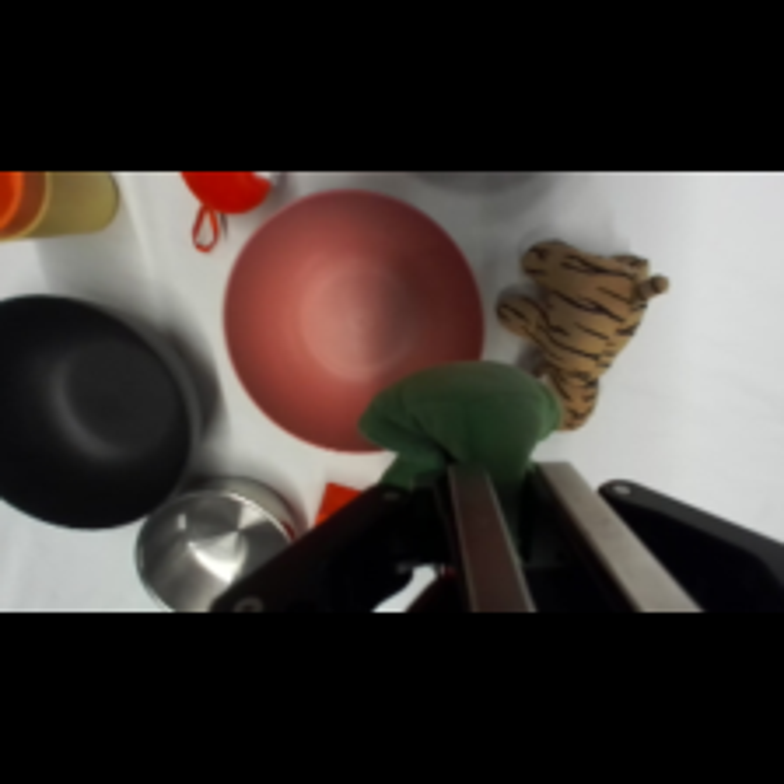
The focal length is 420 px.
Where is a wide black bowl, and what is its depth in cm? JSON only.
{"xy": [85, 411], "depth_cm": 36.0}
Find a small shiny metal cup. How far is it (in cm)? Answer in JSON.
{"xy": [215, 544], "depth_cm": 39.5}
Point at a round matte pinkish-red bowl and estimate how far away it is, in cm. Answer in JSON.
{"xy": [348, 316], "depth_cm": 33.7}
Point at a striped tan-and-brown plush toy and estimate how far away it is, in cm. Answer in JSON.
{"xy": [579, 316], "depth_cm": 27.6}
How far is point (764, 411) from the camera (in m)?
0.360
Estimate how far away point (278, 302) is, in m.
0.318
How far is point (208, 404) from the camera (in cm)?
36.1
